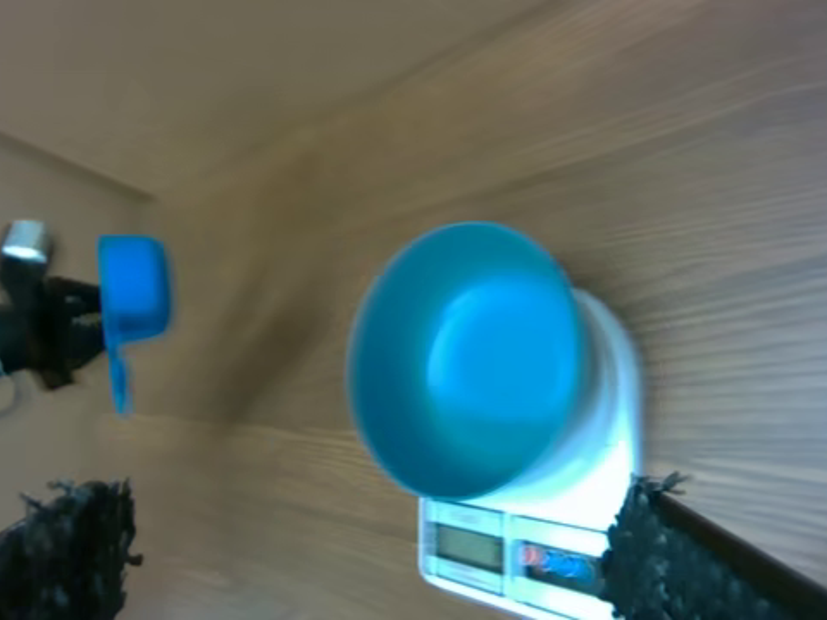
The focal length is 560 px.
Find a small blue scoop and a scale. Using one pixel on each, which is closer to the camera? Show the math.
Small blue scoop: pixel (133, 267), depth ≈ 41.1 cm
Scale: pixel (512, 545), depth ≈ 36.8 cm
Comparison: 36.8 < 41.1
Closer to the camera: scale
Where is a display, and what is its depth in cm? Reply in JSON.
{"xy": [466, 548], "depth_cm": 39.1}
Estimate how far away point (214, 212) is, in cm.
81.2
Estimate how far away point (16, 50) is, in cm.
60.9
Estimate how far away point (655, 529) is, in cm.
8.4
